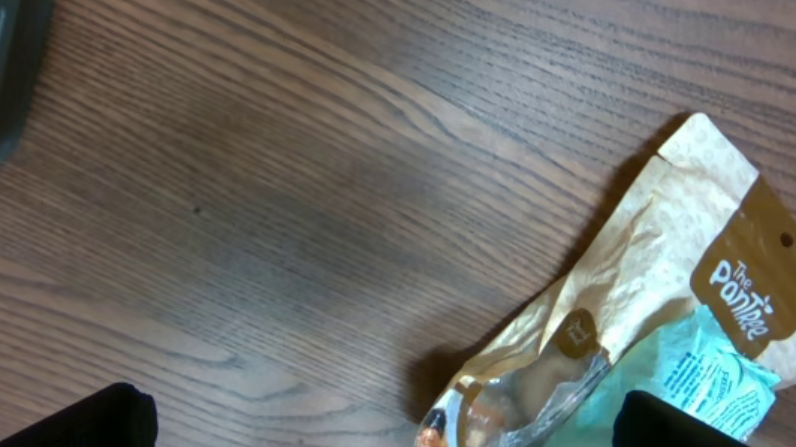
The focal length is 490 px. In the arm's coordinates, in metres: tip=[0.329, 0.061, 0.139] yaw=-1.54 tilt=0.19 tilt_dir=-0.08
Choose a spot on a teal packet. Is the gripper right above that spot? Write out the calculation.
Teal packet: pixel (686, 365)
Going straight down, the gripper lands at: (371, 231)
Offset right in the picture ~ 0.129 m
Offset up in the picture ~ -0.042 m
Picture right, in the arm's axes = (cos(yaw), sin(yaw)) = (cos(-1.54), sin(-1.54)) = (0.031, -1.000)
Picture up, in the arm's axes = (-sin(yaw), cos(yaw)) = (1.000, 0.031)
Move = offset right * picture right + offset up * picture up = 0.129 * (0.031, -1.000) + (-0.042) * (1.000, 0.031) = (-0.038, -0.130) m
Target = tip + move = (0.329, 0.061) + (-0.038, -0.130) = (0.291, -0.069) m
Distance to move = sqrt((-0.038)**2 + (-0.130)**2) = 0.135 m
Lined up (within 0.02 m)? 0.135 >= 0.02, so no
